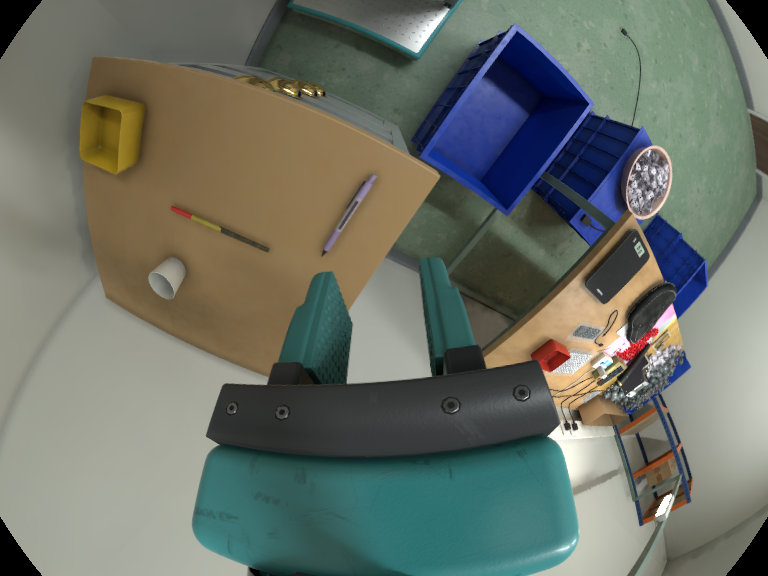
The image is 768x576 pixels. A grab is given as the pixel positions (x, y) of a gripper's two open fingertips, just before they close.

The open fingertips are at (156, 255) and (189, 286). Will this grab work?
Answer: Yes

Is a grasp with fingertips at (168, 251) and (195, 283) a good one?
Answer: No

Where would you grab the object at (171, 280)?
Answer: [[158, 256], [189, 281]]

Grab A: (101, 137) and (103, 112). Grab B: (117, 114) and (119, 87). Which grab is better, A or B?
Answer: B

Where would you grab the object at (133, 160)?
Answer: [[114, 115], [119, 85]]

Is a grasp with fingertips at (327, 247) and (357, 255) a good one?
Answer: No

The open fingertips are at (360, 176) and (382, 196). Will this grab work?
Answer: No

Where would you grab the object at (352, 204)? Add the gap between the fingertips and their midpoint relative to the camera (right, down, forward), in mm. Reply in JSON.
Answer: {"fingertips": [[335, 204], [358, 221]], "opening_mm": 39, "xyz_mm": [-48, -98, 340]}

